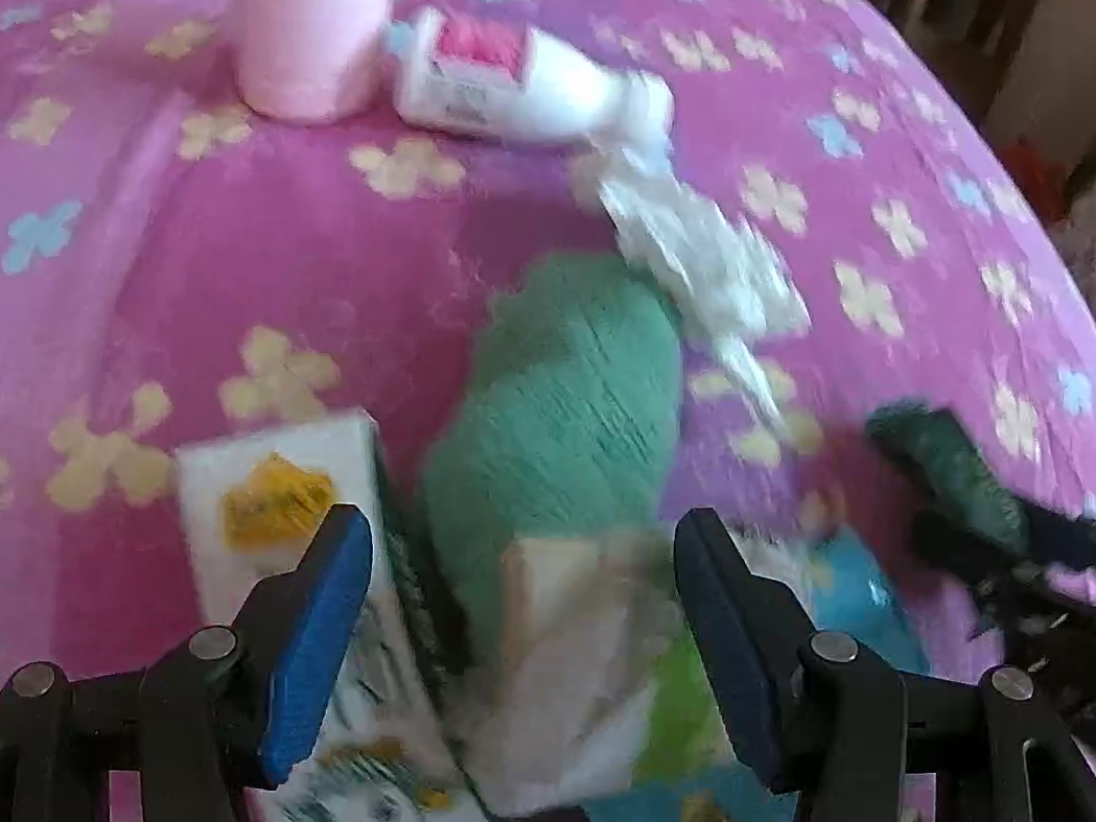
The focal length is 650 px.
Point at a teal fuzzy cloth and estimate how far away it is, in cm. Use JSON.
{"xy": [562, 432], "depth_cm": 14.1}
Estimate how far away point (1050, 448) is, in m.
0.234
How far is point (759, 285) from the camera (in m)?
0.190
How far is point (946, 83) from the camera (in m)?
1.089
